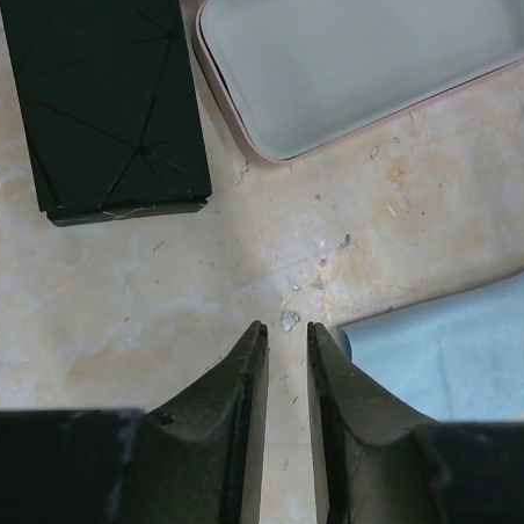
Would you need to slide right to line up with the black case at (x=102, y=72)? True or false?
Answer:
False
In 3D, how far are the fingertips from the pale blue cloth at (x=492, y=351)?
Answer:
12.3 centimetres
Advance the TCP 7 centimetres along its approach direction: would it remain short of the black case at (x=102, y=72)? True or false?
Answer:
False
